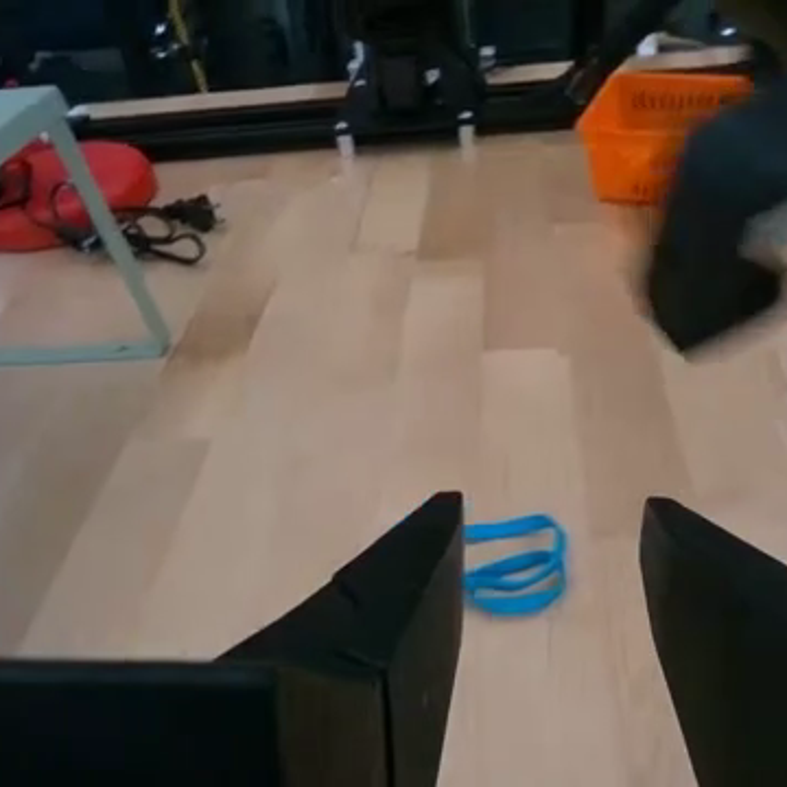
[request] In the wrist view, how should the gripper be shifted to sit in line with the blue clip @ (497, 582)?
(1) 0.4 centimetres to the left and 11.4 centimetres down (2) 0.4 centimetres to the left and 11.4 centimetres up
[reply] (1)
[request] With 7.9 centimetres more along my pointing direction, would I still be short of the blue clip @ (497, 582)?
(1) No (2) Yes
[reply] (2)
